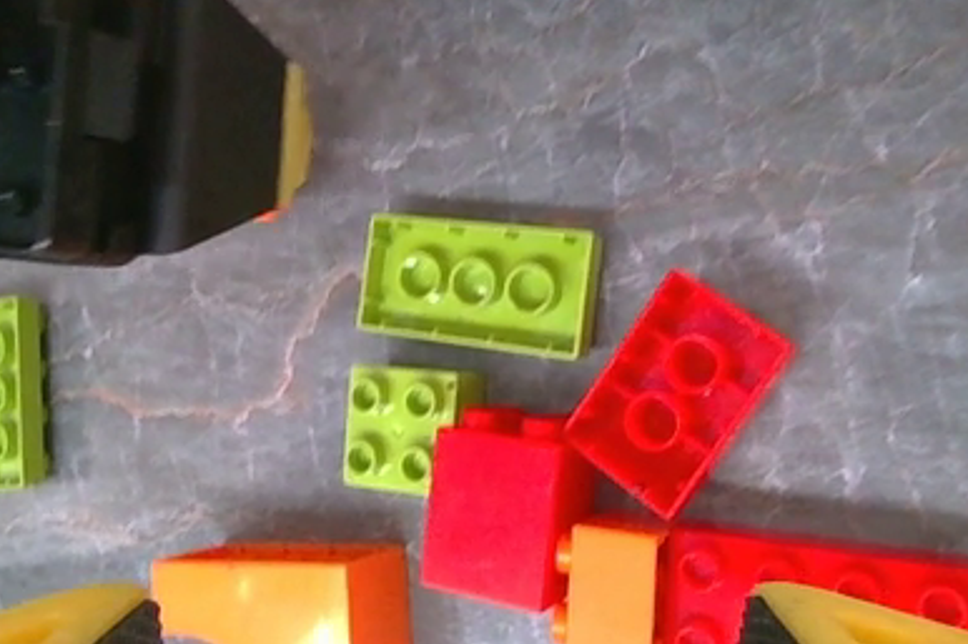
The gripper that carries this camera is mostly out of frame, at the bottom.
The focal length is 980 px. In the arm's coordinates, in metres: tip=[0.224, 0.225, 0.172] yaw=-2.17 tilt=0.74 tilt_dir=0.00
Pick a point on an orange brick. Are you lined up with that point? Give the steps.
Orange brick: at (623, 632)
Going straight down, the gripper lands at: (755, 488)
Gap right in the picture ≈ -0.024 m
Gap up in the picture ≈ -0.029 m
Picture right, in the arm's axes = (cos(yaw), sin(yaw)) = (cos(-2.17), sin(-2.17)) = (-0.564, -0.826)
Picture up, in the arm's axes = (-sin(yaw), cos(yaw)) = (0.826, -0.564)
Move = gap right × picture right + gap up × picture up = -0.024 × (-0.564, -0.826) + (-0.029) × (0.826, -0.564) = (-0.010, 0.036) m
New position = tip + move = (0.224, 0.225) + (-0.010, 0.036) = (0.214, 0.261) m
Distance to move = √((-0.010)² + 0.036²) = 0.037 m
Lined up (within 0.02 m)? 0.037 ≥ 0.02, so no
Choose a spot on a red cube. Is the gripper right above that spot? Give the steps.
Red cube: at (505, 514)
Going straight down, the gripper lands at: (755, 488)
Gap right in the picture ≈ -0.051 m
Gap up in the picture ≈ -0.006 m
Picture right, in the arm's axes = (cos(yaw), sin(yaw)) = (cos(-2.17), sin(-2.17)) = (-0.564, -0.826)
Picture up, in the arm's axes = (-sin(yaw), cos(yaw)) = (0.826, -0.564)
Move = gap right × picture right + gap up × picture up = -0.051 × (-0.564, -0.826) + (-0.006) × (0.826, -0.564) = (0.024, 0.046) m
New position = tip + move = (0.224, 0.225) + (0.024, 0.046) = (0.248, 0.271) m
Distance to move = √(0.024² + 0.046²) = 0.052 m
Lined up (within 0.02 m)? 0.052 ≥ 0.02, so no
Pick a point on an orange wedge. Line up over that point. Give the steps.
Orange wedge: at (289, 615)
Going straight down, the gripper lands at: (755, 488)
Gap right in the picture ≈ -0.111 m
Gap up in the picture ≈ -0.033 m
Picture right, in the arm's axes = (cos(yaw), sin(yaw)) = (cos(-2.17), sin(-2.17)) = (-0.564, -0.826)
Picture up, in the arm's axes = (-sin(yaw), cos(yaw)) = (0.826, -0.564)
Move = gap right × picture right + gap up × picture up = -0.111 × (-0.564, -0.826) + (-0.033) × (0.826, -0.564) = (0.035, 0.110) m
New position = tip + move = (0.224, 0.225) + (0.035, 0.110) = (0.259, 0.335) m
Distance to move = √(0.035² + 0.110²) = 0.115 m
Lined up before moving (within 0.02 m)? 0.115 ≥ 0.02, so no
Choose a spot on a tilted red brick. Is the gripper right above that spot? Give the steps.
Tilted red brick: at (678, 389)
Going straight down, the gripper lands at: (755, 488)
Gap right in the picture ≈ -0.012 m
Gap up in the picture ≈ 0.023 m
Picture right, in the arm's axes = (cos(yaw), sin(yaw)) = (cos(-2.17), sin(-2.17)) = (-0.564, -0.826)
Picture up, in the arm's axes = (-sin(yaw), cos(yaw)) = (0.826, -0.564)
Move = gap right × picture right + gap up × picture up = -0.012 × (-0.564, -0.826) + 0.023 × (0.826, -0.564) = (0.026, -0.003) m
New position = tip + move = (0.224, 0.225) + (0.026, -0.003) = (0.250, 0.222) m
Distance to move = √(0.026² + (-0.003)²) = 0.026 m
Lined up (within 0.02 m)? 0.026 ≥ 0.02, so no
